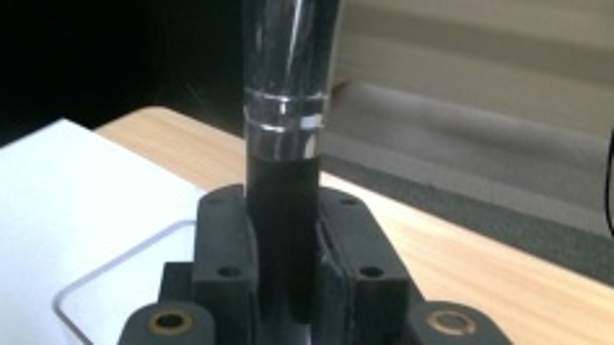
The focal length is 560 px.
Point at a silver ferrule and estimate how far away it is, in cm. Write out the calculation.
Pixel: (278, 58)
Edges: (244, 24), (335, 24)
Span in pixels = 335 − 244 = 91 px
Real span ≈ 1.1 cm
Distance from the camera = focal length × real span / span in pixels = 560 × 1.1 / 91 = 6.8 cm
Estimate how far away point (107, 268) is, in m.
0.193
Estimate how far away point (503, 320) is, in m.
0.308
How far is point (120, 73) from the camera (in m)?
0.950
